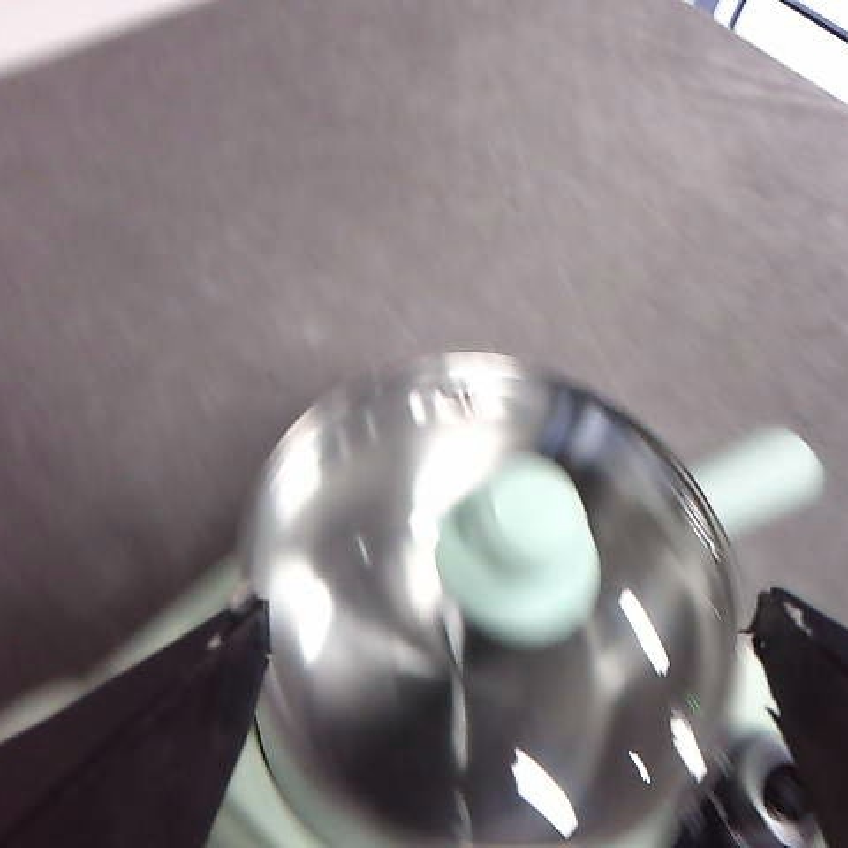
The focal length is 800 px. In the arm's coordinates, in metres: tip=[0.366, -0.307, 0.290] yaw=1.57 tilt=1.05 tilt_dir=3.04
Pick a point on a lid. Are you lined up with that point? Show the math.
Lid: at (488, 564)
Going straight down, the gripper lands at: (450, 812)
Gap right in the picture ≈ 0.005 m
Gap up in the picture ≈ 0.056 m
Picture right, in the arm's axes = (cos(yaw), sin(yaw)) = (cos(1.57), sin(1.57)) = (0.001, 1.000)
Picture up, in the arm's axes = (-sin(yaw), cos(yaw)) = (-1.000, 0.001)
Move = gap right · picture right + gap up · picture up = 0.005 · (0.001, 1.000) + 0.056 · (-1.000, 0.001) = (-0.056, 0.005) m
Goal = tip + move = (0.366, -0.307) + (-0.056, 0.005) = (0.310, -0.302) m
Distance to move = √((-0.056)² + 0.005²) = 0.056 m
Lined up (within 0.02 m)? 0.056 ≥ 0.02, so no
